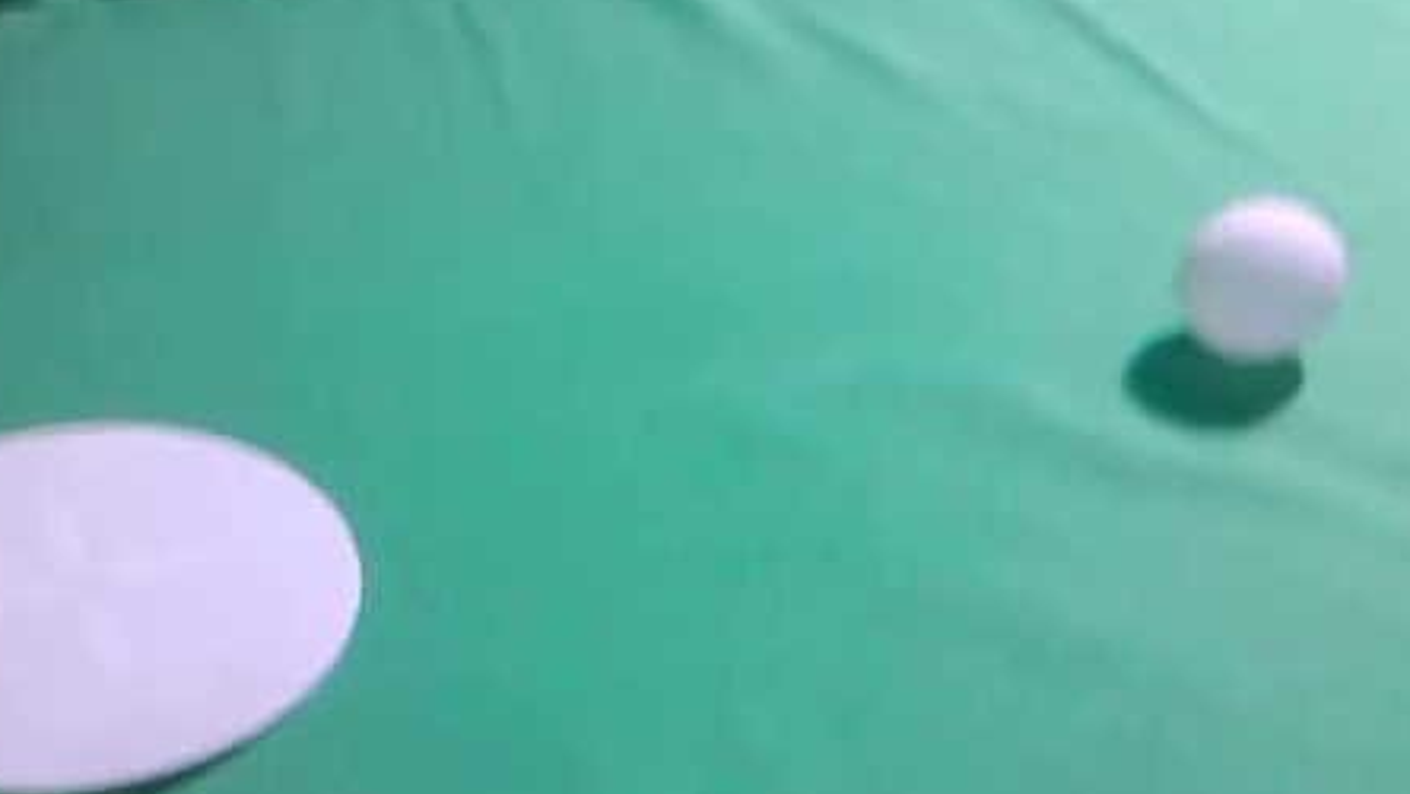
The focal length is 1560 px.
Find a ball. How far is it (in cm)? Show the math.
Pixel: (1265, 262)
Opposite edges: (1265, 198), (1265, 360)
Size in the image = 360 − 198 = 162 px
Real size ≈ 3.9 cm
Distance = focal length × real size / size in the image = 1560 × 3.9 / 162 = 37.6 cm
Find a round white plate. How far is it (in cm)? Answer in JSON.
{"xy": [74, 605], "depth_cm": 33.8}
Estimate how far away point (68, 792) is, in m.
0.306
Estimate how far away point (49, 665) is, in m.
0.325
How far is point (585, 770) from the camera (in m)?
0.305
